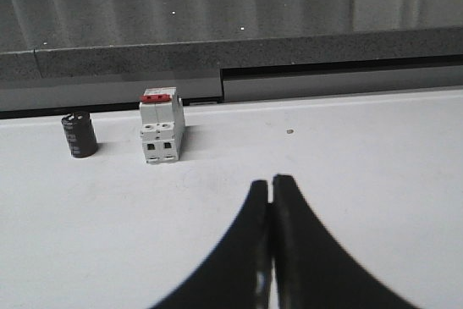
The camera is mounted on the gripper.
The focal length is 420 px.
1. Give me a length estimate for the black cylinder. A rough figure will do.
Around 52 mm long.
